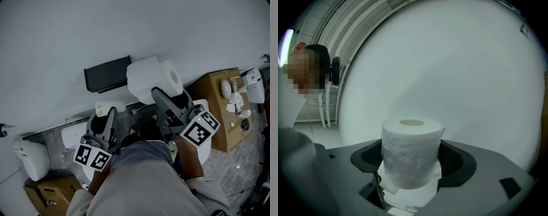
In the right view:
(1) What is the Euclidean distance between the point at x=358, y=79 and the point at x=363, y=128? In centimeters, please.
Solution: I'd say 47.6 cm.
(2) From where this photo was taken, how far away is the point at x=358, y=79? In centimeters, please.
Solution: The point at x=358, y=79 sits about 49.0 cm away.
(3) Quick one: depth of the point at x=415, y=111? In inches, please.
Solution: The camera is 10.0 in from the point at x=415, y=111.
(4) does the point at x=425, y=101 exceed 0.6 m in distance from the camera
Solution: No.
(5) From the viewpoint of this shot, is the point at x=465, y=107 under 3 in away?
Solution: No.
